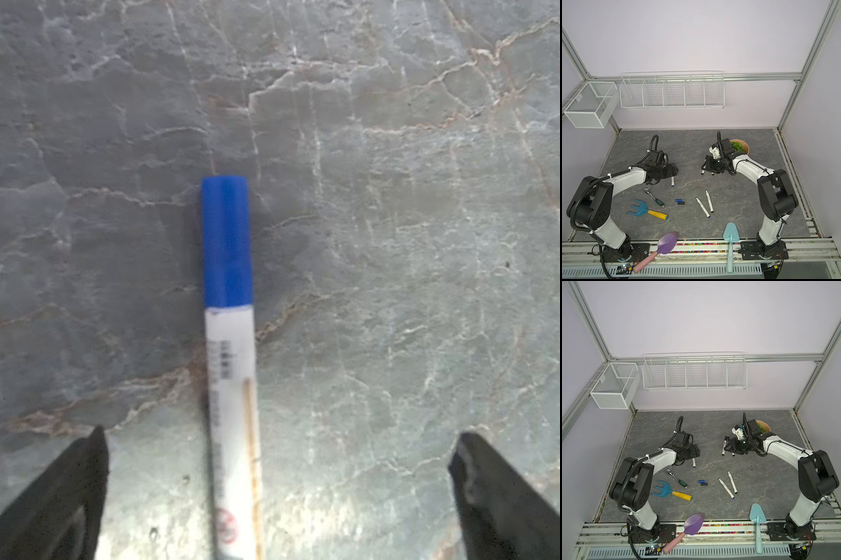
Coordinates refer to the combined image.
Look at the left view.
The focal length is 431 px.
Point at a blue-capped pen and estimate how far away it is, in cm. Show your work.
Pixel: (227, 346)
Endpoints: (206, 393), (256, 390)
Apparent size = √((256 - 206)² + (393 - 390)²) = 50 px
Real size ≈ 1.4 cm
Depth = focal length · real size / apparent size = 431 · 1.4 / 50 = 12.1 cm
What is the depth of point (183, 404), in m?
0.124
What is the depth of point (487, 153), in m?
0.167
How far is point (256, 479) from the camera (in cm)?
12.1
